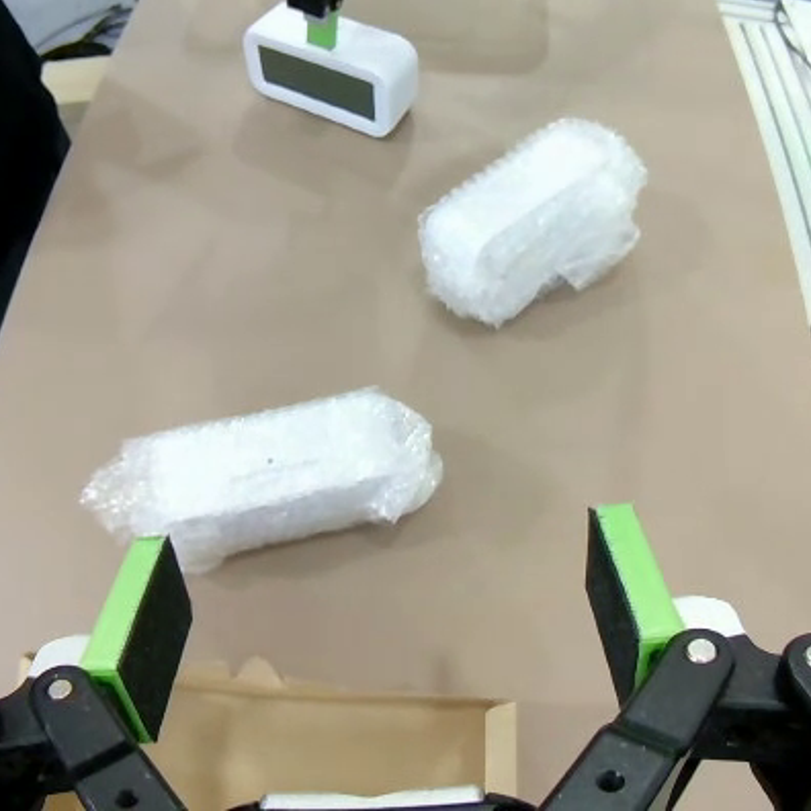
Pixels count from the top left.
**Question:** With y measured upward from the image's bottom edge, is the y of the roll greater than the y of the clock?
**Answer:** no

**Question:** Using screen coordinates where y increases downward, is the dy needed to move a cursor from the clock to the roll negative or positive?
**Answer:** positive

